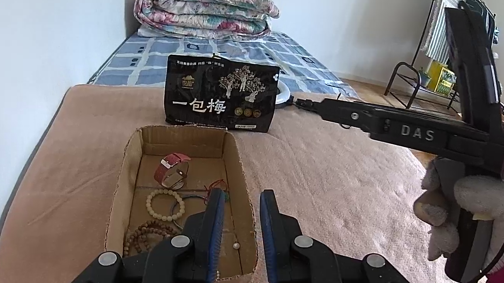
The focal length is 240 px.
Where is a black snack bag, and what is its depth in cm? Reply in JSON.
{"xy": [220, 99], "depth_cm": 49.7}
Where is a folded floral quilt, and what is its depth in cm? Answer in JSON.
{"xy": [207, 8], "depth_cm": 106.7}
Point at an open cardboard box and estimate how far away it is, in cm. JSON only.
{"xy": [236, 163], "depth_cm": 37.2}
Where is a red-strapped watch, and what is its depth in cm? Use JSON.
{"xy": [174, 162], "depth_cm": 33.6}
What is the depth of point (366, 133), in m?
0.628
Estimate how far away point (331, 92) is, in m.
0.848
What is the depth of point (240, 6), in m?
1.077
